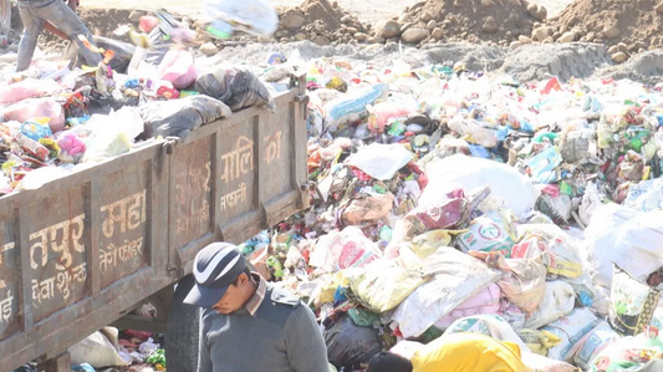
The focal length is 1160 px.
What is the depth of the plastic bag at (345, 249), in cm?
584.4
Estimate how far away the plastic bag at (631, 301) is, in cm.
548.0
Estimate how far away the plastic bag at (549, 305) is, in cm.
554.5
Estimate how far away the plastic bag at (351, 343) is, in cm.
500.4
